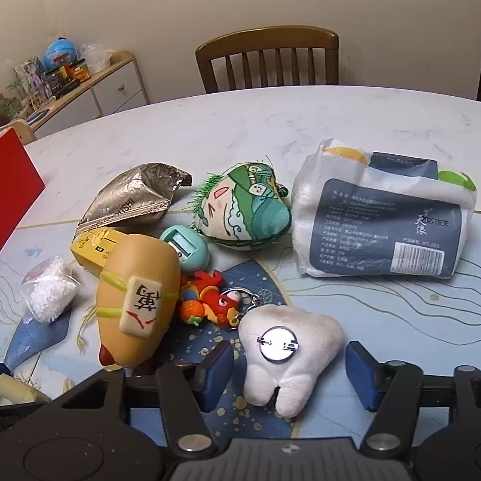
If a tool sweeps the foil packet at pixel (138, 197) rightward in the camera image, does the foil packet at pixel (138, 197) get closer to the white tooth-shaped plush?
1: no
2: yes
2
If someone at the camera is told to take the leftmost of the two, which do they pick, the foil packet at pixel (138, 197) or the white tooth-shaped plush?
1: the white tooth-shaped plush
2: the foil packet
2
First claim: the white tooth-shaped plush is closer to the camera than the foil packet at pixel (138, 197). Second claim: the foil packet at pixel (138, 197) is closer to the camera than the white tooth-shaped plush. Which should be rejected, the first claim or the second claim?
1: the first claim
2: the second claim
2
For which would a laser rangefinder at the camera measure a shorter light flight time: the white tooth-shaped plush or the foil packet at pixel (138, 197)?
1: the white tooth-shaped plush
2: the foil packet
1
